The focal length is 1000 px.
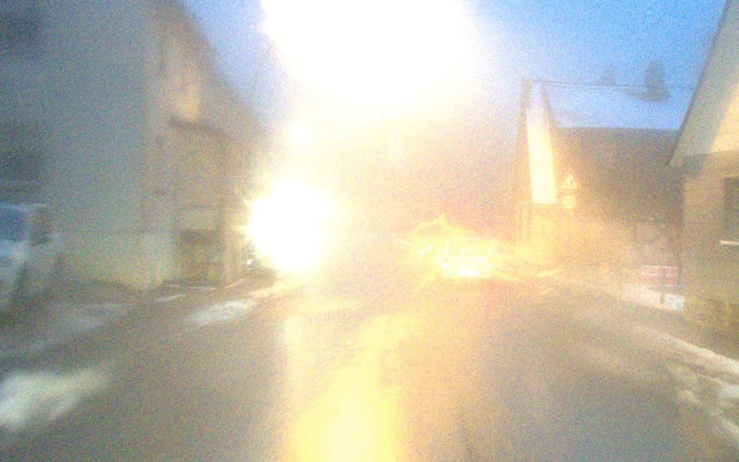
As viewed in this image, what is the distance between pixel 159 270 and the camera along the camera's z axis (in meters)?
24.3

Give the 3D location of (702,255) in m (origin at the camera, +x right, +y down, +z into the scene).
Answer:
(5.47, 0.38, 15.99)

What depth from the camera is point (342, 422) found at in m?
7.81

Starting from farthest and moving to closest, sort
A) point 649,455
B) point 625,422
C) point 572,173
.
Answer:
point 572,173, point 625,422, point 649,455

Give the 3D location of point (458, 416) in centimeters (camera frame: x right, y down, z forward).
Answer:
(73, 145, 818)

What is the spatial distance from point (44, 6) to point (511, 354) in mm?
14311

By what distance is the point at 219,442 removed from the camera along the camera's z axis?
7.24 metres

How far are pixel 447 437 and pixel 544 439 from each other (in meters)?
0.76

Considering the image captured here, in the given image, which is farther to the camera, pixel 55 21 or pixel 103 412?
pixel 55 21

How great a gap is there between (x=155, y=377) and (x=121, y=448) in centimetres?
320

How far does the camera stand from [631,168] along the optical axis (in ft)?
95.9

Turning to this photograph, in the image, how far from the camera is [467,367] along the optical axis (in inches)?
450

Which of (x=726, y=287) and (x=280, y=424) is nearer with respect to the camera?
(x=280, y=424)

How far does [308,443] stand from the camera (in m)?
7.08

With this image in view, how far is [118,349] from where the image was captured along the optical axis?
41.2 feet

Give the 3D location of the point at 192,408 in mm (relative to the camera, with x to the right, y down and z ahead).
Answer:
(-1510, 1448, 8711)

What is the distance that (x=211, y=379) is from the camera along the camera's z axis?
10178mm

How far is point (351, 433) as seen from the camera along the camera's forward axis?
7.51m

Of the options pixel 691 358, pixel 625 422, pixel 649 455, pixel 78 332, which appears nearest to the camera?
pixel 649 455

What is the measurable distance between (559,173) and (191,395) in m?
25.0

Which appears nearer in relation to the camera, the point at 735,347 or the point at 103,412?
the point at 103,412

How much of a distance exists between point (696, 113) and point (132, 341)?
30.8ft

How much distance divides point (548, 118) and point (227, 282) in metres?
17.2
